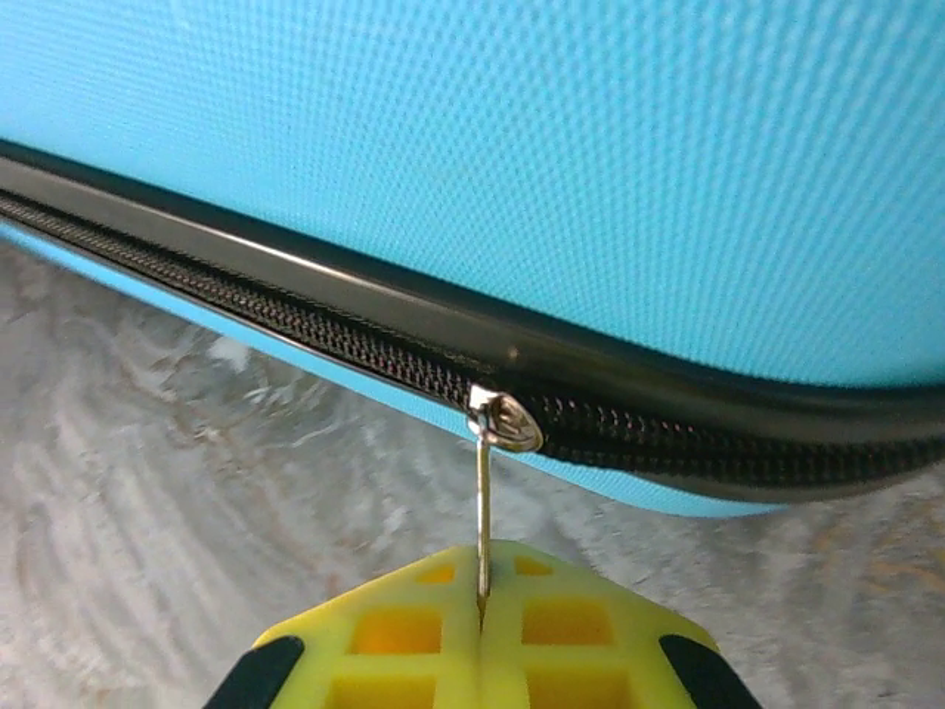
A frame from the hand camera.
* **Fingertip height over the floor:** 9 centimeters.
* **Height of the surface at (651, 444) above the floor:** 10 centimeters.
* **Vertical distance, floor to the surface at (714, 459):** 9 centimeters.
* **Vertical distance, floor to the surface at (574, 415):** 10 centimeters.
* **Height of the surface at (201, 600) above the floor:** 0 centimeters.
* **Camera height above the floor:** 18 centimeters.
